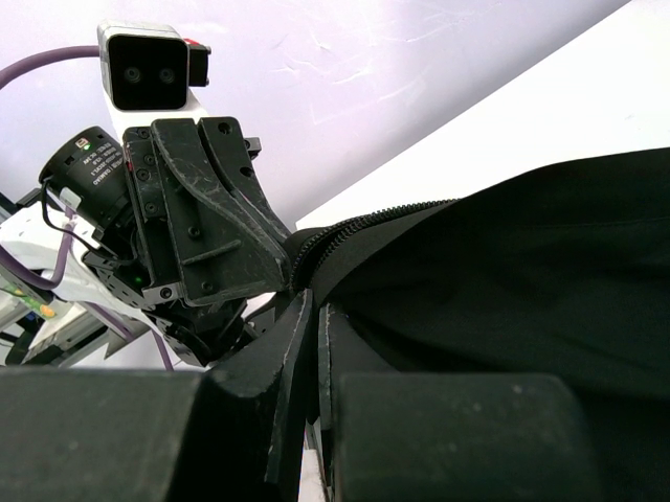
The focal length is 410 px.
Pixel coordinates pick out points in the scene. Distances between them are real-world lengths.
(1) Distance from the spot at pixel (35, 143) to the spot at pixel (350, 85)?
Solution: 48.0 centimetres.
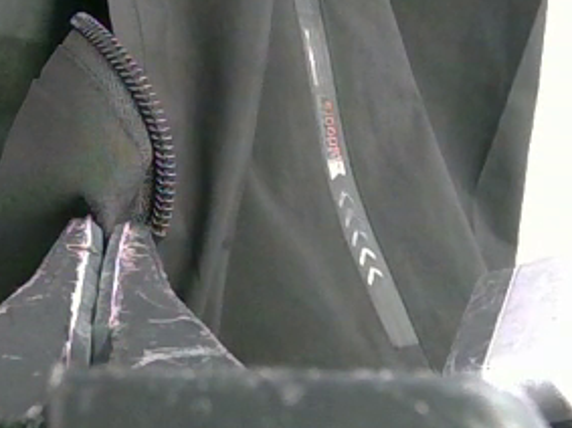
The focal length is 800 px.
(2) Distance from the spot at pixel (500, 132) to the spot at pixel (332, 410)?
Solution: 42.4 centimetres.
